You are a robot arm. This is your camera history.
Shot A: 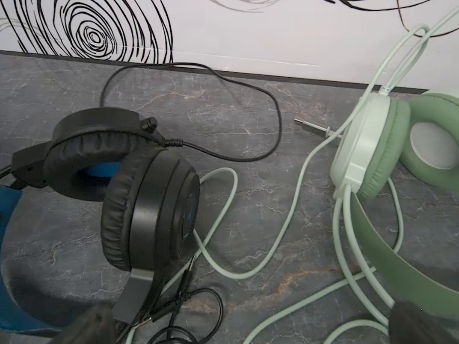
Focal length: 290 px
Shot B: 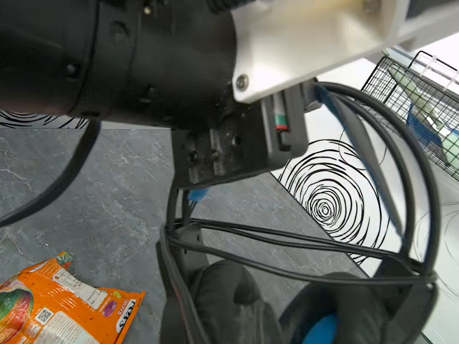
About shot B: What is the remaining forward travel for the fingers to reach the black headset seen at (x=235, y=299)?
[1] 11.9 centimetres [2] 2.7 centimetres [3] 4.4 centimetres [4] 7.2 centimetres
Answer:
4
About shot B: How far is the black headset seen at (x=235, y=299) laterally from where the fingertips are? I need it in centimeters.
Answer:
0.9 centimetres left
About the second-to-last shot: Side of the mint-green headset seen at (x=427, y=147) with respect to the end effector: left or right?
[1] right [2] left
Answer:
1
